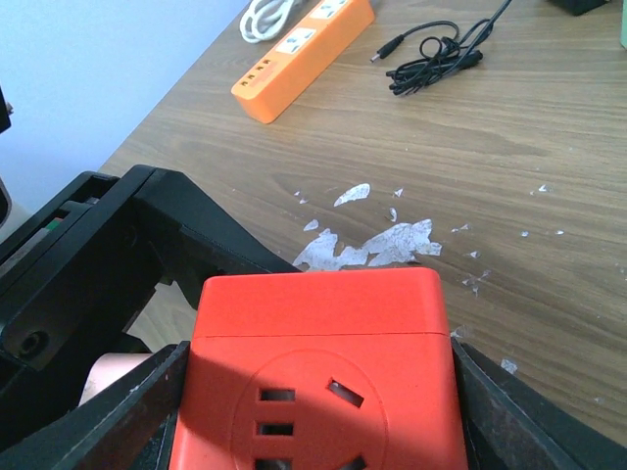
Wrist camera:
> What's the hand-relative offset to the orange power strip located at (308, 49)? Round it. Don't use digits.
zero inches left; three inches up; thirteen inches forward
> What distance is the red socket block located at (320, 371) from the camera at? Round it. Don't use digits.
three inches
